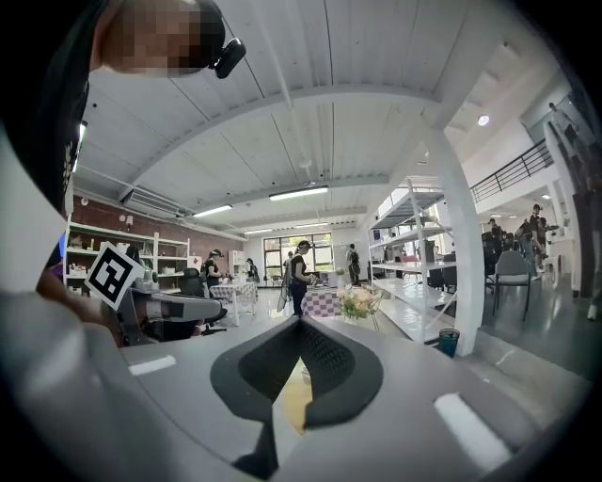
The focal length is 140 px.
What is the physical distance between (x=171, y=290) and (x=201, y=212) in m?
2.075

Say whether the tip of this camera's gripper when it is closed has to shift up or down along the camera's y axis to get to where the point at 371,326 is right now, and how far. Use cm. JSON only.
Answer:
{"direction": "down", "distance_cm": 131.7}

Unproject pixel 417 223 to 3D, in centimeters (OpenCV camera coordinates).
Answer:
(122.9, -22.5, 124.1)

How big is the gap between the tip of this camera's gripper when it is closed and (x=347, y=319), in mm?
590

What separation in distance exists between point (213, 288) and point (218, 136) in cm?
263.3

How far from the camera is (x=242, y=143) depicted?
1706 mm

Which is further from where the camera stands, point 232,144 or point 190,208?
point 190,208

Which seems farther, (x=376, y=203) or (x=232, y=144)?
(x=376, y=203)

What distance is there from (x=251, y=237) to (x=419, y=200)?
4646mm

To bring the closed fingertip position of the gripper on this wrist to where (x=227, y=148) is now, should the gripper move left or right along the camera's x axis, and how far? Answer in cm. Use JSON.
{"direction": "left", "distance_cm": 108.4}

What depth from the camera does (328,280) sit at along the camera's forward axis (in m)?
2.161

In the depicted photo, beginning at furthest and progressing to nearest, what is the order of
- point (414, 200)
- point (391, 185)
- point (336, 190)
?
point (336, 190), point (391, 185), point (414, 200)

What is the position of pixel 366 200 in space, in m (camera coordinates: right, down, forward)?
(2.018, -1.345, 4.012)

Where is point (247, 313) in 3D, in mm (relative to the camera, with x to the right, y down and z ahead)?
(-1276, 1678, 3142)

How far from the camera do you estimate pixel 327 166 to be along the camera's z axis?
7.863 ft

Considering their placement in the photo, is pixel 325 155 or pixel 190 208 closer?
pixel 325 155

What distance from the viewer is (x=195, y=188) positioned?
2579 millimetres

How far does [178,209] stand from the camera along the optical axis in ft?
9.753

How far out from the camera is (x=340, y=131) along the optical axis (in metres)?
1.606

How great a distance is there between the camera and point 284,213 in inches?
181.77

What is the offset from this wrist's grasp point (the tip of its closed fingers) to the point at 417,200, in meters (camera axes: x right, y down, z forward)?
(1.471, -0.616, 1.336)

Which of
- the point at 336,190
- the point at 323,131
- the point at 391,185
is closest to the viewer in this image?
the point at 323,131

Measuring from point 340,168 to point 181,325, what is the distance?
2.954m

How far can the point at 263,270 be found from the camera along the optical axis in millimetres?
4613

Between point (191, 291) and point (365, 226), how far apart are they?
5.056 m

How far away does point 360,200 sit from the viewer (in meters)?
3.947

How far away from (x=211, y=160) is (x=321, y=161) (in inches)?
73.47
